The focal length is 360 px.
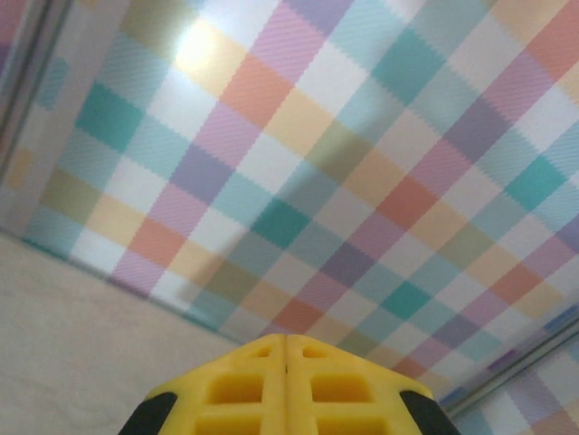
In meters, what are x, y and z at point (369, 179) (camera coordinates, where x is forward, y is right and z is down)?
(0.656, 0.157, -0.072)

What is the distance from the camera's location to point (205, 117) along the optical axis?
1.936 ft

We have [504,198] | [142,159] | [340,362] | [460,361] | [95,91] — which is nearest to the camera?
[340,362]

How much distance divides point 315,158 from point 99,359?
49.9 centimetres

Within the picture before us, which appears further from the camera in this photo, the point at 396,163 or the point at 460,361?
the point at 460,361

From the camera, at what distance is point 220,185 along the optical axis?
25.54 inches

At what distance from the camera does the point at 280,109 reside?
1.934 ft

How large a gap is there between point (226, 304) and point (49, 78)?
1.725 ft

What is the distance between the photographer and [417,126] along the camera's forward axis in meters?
0.61

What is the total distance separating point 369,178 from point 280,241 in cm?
21.1

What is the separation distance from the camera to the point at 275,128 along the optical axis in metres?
0.60

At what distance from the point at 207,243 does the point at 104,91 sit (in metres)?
0.32

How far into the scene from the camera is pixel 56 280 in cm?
64.3

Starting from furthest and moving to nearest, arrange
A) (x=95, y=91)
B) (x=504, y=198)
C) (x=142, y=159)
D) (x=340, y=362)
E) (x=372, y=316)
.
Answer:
(x=372, y=316) → (x=504, y=198) → (x=142, y=159) → (x=95, y=91) → (x=340, y=362)

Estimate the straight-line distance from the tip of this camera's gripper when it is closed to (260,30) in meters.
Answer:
0.54

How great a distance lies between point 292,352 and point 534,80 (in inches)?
27.50

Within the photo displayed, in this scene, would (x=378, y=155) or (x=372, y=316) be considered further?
(x=372, y=316)

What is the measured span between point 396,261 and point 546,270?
0.34 metres

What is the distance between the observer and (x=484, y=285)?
2.582 ft

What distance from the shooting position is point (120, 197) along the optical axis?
2.136ft

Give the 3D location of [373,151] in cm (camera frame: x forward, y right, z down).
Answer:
(63.1, 15.8, -11.9)

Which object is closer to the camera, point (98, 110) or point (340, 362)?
point (340, 362)

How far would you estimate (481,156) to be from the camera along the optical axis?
64.2 cm

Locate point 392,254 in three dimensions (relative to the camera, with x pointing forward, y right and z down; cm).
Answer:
(73.7, 22.4, 7.4)

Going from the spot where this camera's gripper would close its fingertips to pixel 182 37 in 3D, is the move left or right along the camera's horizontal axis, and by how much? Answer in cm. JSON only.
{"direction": "left", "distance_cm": 15.5}

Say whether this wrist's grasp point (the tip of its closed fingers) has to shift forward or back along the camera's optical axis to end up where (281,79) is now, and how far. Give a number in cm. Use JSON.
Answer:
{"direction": "forward", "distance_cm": 47.4}

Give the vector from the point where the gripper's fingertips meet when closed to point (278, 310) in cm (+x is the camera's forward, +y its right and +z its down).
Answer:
(70.3, -1.4, 17.0)
